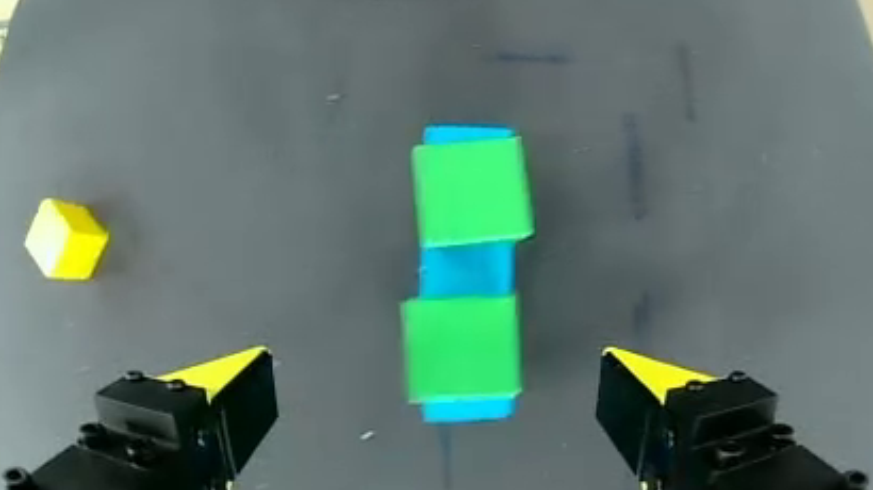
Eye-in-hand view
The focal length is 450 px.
Question: In a frame centered on the yellow cube at (67, 243) with image x pointing right, is the x coordinate of the green cube at (460, 339) positive or negative?
Answer: Positive.

Question: Suppose the green cube at (460, 339) is dragged straight away from the yellow cube at (67, 243). Which way does it move in the camera's view, left or right?
Answer: Right.

Question: Which of the green cube at (460, 339) or the yellow cube at (67, 243) would a wiper moving downward from the image's top border reach sooner?
Answer: The yellow cube.

